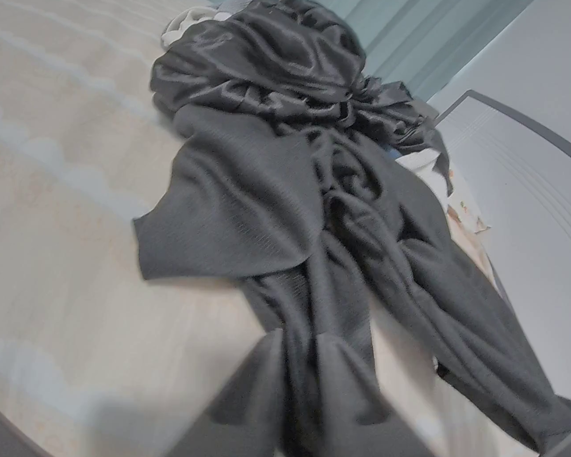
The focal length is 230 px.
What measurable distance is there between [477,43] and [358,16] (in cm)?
76.7

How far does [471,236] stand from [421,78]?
117.7cm

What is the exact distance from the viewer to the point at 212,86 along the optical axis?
0.420 feet

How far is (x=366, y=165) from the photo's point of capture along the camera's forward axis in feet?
0.483

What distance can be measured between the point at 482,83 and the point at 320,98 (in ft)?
4.287

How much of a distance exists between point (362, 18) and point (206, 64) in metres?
1.407

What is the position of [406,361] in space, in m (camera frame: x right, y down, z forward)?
(0.084, 0.095, 0.137)

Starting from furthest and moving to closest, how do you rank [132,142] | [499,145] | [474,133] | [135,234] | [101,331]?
[474,133], [499,145], [132,142], [135,234], [101,331]

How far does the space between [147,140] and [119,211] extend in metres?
0.058

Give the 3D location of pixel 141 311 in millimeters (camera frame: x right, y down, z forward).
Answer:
(-56, 32, 79)

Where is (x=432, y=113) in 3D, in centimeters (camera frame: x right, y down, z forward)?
(80.5, -63.3, 103.4)

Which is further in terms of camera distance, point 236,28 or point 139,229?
point 236,28

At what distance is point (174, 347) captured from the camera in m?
0.078

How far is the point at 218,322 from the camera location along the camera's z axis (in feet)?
0.308

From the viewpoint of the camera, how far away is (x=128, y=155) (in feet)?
0.370

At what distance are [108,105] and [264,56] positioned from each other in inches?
4.39

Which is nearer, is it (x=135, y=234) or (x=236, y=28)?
(x=135, y=234)

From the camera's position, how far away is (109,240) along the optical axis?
0.085m

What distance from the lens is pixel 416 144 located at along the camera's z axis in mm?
245

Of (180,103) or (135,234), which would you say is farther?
(180,103)

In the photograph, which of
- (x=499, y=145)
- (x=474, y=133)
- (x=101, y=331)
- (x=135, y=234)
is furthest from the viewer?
(x=474, y=133)

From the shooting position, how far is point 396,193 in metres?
0.147

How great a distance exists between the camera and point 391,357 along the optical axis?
13.2 centimetres
